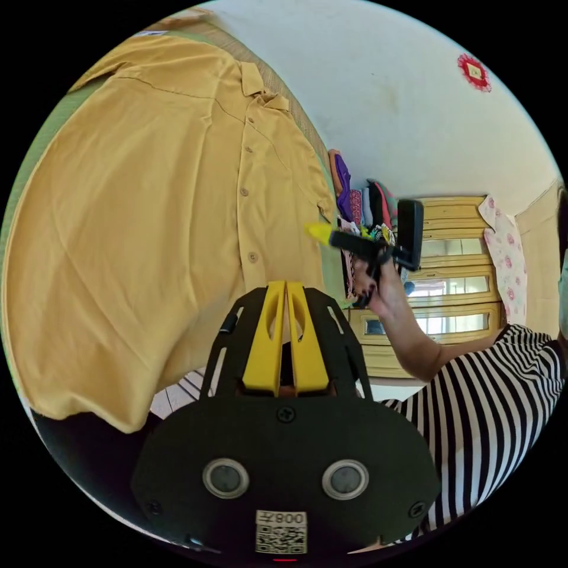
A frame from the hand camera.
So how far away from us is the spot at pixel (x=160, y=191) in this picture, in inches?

5.8 in.

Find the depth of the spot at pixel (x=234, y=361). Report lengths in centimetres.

7.0 cm.

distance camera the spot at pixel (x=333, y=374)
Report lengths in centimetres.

6.5 cm.

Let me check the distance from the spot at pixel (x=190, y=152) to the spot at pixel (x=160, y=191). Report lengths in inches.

3.7 in.

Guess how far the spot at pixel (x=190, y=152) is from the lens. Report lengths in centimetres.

17.5 cm.

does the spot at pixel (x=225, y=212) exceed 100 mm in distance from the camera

Yes.

